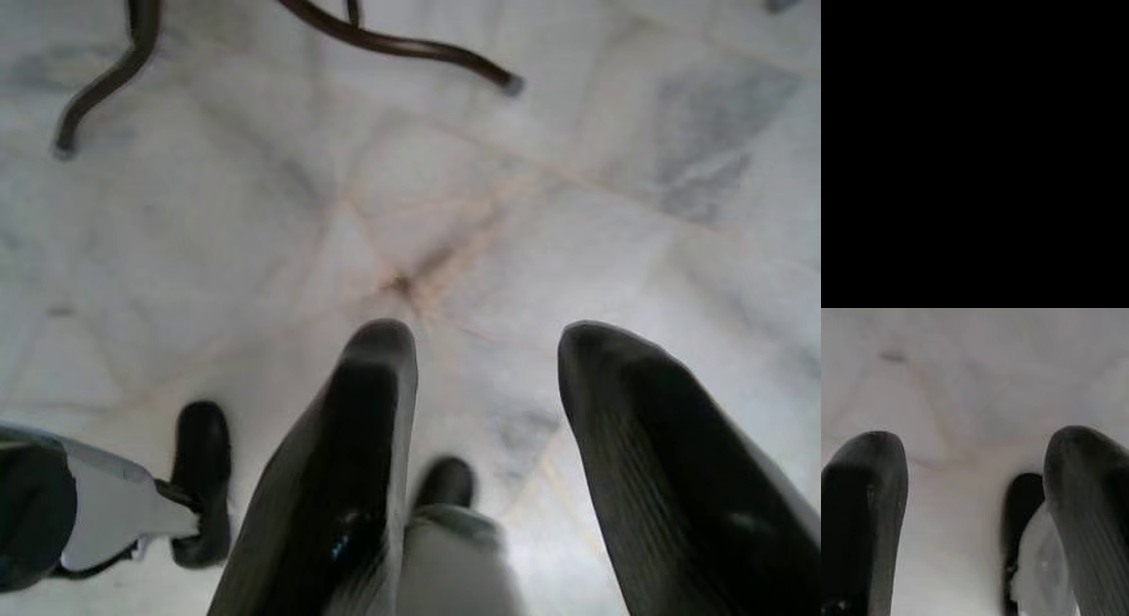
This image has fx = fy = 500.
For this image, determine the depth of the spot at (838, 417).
25.4 in
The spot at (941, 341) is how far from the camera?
25.9 in
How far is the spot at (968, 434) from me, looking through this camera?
25.7 in
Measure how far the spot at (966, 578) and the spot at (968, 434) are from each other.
7.2 in
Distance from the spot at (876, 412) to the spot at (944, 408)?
3.6 in
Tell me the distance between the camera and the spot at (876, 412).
25.5 in
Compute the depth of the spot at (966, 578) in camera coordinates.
25.4 in
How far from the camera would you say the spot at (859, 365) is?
25.6 in
